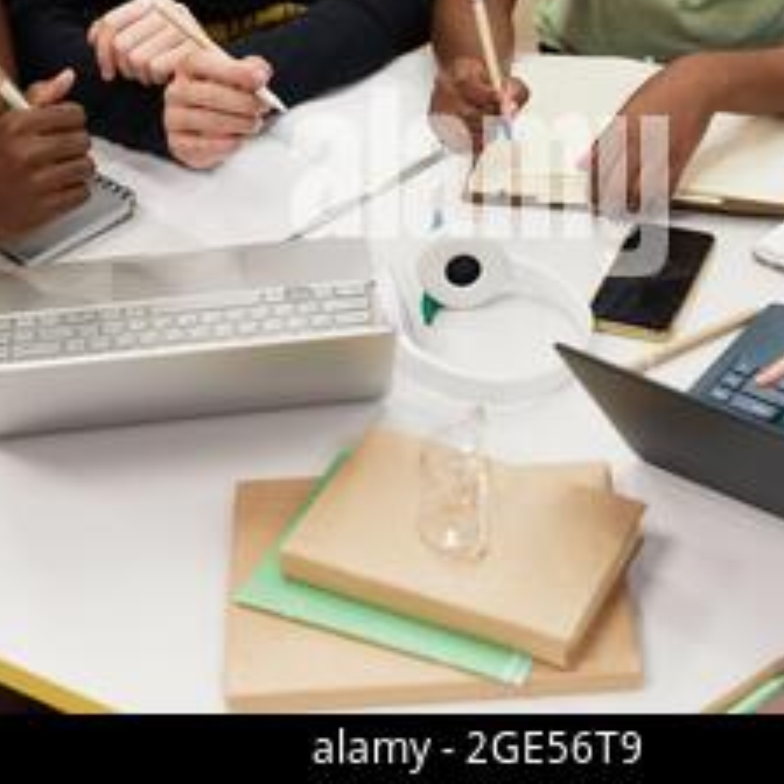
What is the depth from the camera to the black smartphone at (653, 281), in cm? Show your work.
Edge pixels: (679, 226), (624, 335)
Real size across the view: about 9.4 cm
Size in pixels = sqrt((679 - 624)^2 + (335 - 226)^2) = 122 px
Focal length: about 1600 px
Depth = focal length * real size / size in pixels = 1600 * 9.4 / 122 = 123.3 cm
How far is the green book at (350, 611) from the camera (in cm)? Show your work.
Edge pixels: (331, 464), (523, 683)
Real size across the view: about 17.5 cm
Size in pixels = sqrt((523 - 331)^2 + (683 - 464)^2) = 291 px
Depth = focal length * real size / size in pixels = 1600 * 17.5 / 291 = 96.2 cm
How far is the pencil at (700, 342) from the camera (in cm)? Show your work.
Edge pixels: (628, 369), (761, 309)
Real size across the view: about 10.7 cm
Size in pixels = sqrt((761 - 628)^2 + (369 - 309)^2) = 146 px
Depth = focal length * real size / size in pixels = 1600 * 10.7 / 146 = 117.3 cm
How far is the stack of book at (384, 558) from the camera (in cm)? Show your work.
Edge pixels: (231, 556), (635, 556)
Real size across the view: about 24.2 cm
Size in pixels = 635 - 231 = 404 px
Depth = focal length * real size / size in pixels = 1600 * 24.2 / 404 = 95.8 cm
